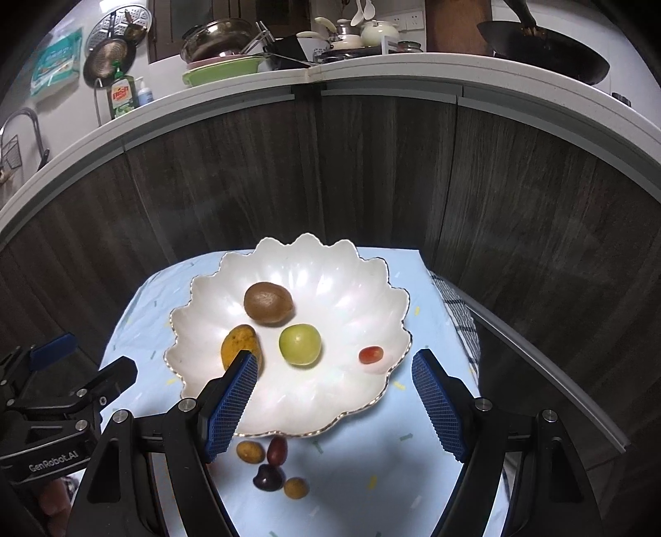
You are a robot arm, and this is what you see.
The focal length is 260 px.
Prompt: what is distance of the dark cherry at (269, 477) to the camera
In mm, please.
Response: 179 millimeters

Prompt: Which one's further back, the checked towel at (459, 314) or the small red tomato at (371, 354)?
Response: the checked towel

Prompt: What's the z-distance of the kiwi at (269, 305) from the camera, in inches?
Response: 12.0 inches

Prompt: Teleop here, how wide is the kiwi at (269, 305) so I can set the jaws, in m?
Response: 0.065 meters

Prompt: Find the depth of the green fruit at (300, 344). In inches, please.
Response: 10.3 inches

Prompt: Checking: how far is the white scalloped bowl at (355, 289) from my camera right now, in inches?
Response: 13.4 inches

